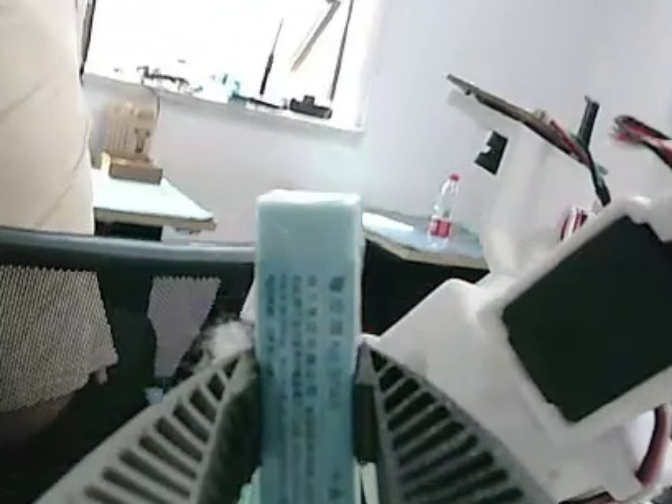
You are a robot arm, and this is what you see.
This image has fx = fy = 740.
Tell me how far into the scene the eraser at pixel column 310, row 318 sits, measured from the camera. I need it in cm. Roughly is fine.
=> approximately 13 cm
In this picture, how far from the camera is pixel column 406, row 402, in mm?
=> approximately 113 mm
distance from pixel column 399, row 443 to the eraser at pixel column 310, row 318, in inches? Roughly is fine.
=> approximately 1 in
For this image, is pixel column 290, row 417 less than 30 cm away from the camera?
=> yes
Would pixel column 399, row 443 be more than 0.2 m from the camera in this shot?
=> no
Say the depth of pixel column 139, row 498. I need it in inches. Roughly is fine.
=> approximately 4 in
